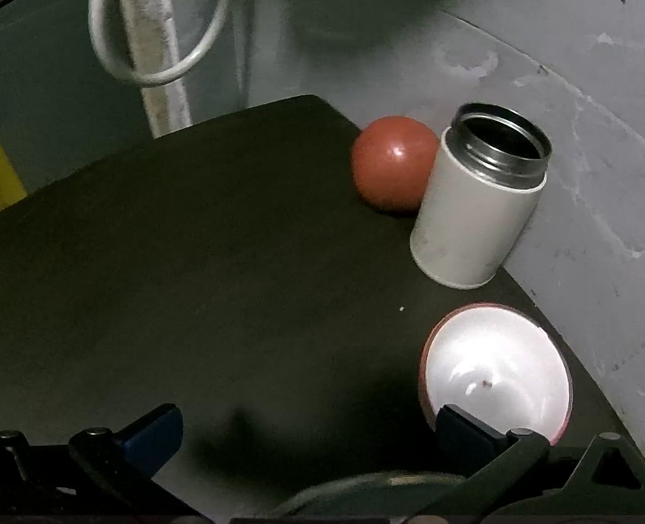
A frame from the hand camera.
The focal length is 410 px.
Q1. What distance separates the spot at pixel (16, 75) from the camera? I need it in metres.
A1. 0.631 metres

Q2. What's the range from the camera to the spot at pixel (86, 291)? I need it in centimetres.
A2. 24.6 centimetres

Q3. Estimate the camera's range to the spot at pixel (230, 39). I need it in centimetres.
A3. 54.7 centimetres

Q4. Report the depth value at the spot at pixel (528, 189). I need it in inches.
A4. 7.8 inches

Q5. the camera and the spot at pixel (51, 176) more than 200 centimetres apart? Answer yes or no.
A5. no

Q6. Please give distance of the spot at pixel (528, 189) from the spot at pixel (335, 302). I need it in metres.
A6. 0.134 metres

